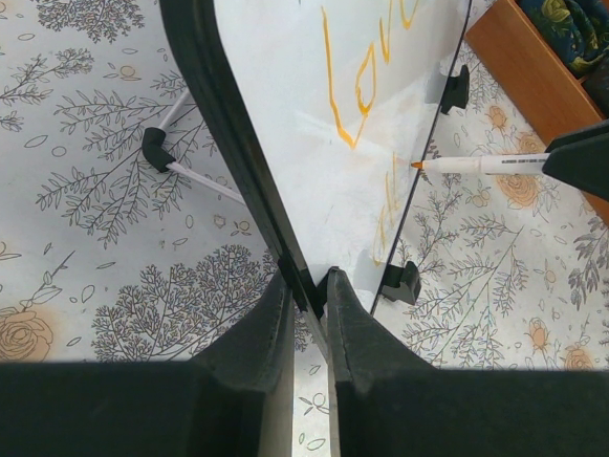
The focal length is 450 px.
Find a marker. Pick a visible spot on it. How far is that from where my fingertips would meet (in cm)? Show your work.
Where the fingertips would meet: at (313, 278), depth ≈ 14.9 cm
Marker: at (519, 164), depth ≈ 21.3 cm
Forward = object depth − fingertip depth = 21.3 − 14.9 = 6.4 cm
Right of the fingertips ≈ 9.7 cm
Down from the fingertips ≈ -4.6 cm
Total distance = √(forward² + right² + down²) = √(6.4² + 9.7² + (-4.6)²) = 12.5 cm
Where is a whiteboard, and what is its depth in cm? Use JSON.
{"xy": [341, 34], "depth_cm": 11.5}
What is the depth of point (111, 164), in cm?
23.2
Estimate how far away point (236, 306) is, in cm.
23.2
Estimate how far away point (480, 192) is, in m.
0.329
